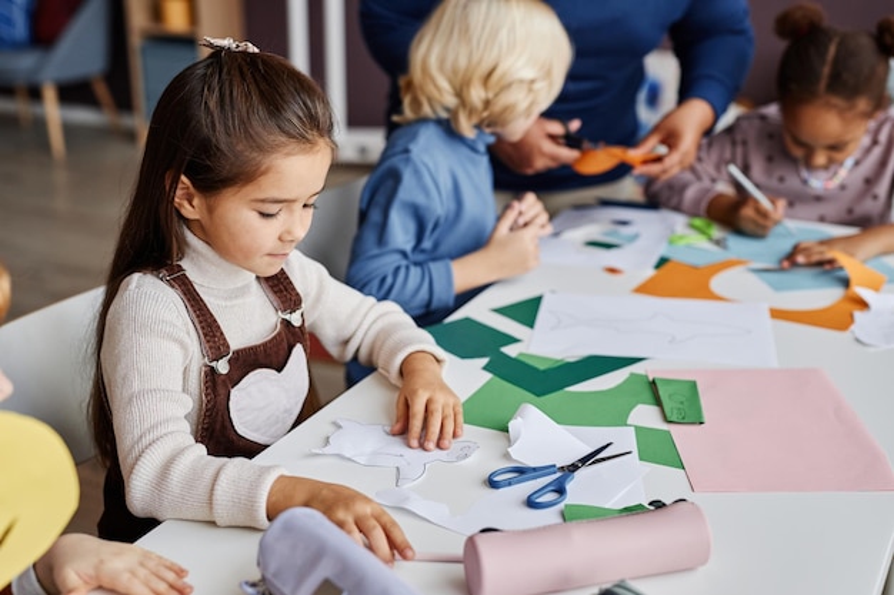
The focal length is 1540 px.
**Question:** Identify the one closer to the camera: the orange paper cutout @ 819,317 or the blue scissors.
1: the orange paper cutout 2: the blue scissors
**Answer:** 2

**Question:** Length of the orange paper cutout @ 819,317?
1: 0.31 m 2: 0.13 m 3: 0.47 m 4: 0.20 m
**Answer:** 1

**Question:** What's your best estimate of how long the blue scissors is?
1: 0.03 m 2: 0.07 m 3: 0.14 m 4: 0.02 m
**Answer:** 3

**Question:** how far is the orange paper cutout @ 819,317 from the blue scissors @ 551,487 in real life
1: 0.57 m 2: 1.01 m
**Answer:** 1

